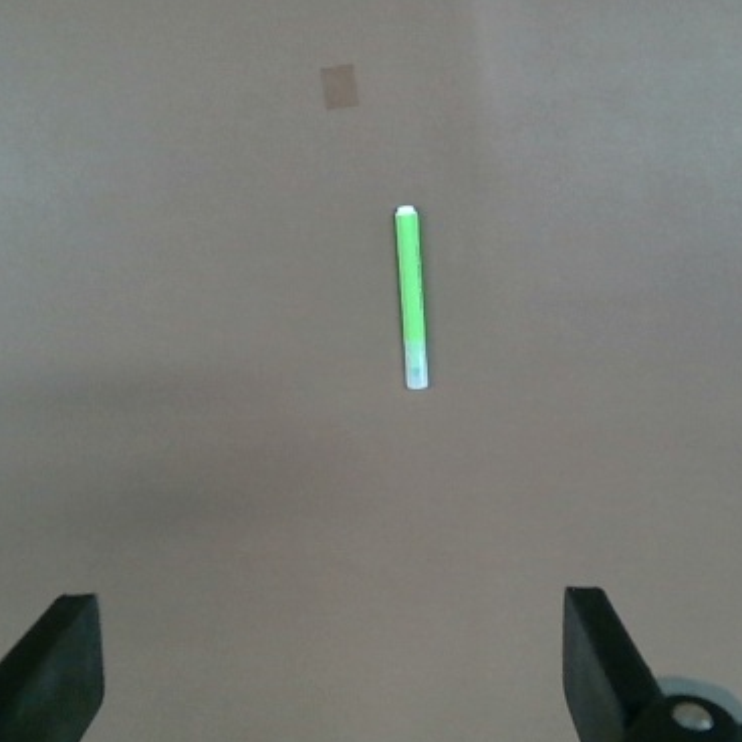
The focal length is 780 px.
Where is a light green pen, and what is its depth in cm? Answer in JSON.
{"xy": [408, 220], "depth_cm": 56.0}
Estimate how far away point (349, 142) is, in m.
0.56
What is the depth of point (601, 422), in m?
0.58
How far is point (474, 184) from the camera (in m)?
0.56
